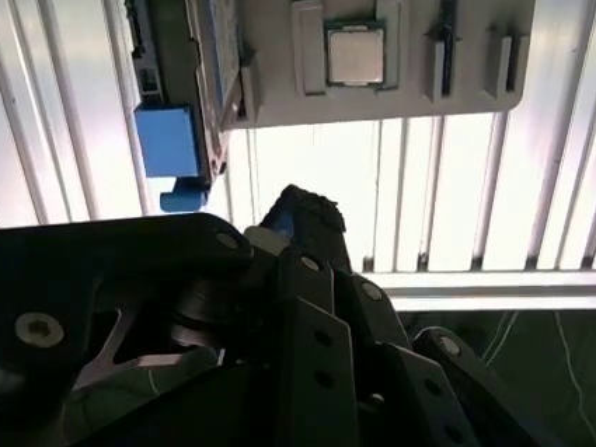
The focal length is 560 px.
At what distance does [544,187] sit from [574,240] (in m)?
0.05

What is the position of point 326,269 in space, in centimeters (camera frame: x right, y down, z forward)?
(0.6, 1.0, 12.4)

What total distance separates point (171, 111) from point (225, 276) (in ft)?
0.36

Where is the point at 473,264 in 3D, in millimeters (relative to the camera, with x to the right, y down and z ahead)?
(131, 31, 422)

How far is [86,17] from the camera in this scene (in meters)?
0.34

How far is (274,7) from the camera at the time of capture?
1.072 feet

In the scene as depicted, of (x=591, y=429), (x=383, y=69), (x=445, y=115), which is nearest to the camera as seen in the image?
(x=383, y=69)

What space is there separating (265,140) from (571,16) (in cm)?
19.6

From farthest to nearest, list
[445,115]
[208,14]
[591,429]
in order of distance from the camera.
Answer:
1. [591,429]
2. [445,115]
3. [208,14]

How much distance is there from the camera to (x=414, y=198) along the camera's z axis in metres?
0.39

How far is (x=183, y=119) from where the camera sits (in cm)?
20.1

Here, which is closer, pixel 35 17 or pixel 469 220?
pixel 35 17

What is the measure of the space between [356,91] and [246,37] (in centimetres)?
7.4

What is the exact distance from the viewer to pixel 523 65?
1.054ft

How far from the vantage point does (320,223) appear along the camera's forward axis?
0.15 metres

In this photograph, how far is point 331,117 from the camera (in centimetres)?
35.8

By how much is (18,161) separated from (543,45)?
35.0cm

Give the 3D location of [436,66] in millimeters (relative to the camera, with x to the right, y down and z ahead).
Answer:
(78, -88, 321)

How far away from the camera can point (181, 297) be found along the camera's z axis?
105mm

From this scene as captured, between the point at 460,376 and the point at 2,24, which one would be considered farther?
the point at 2,24

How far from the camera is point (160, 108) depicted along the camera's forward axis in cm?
20.0

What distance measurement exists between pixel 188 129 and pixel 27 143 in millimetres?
231

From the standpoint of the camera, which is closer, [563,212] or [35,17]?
[35,17]
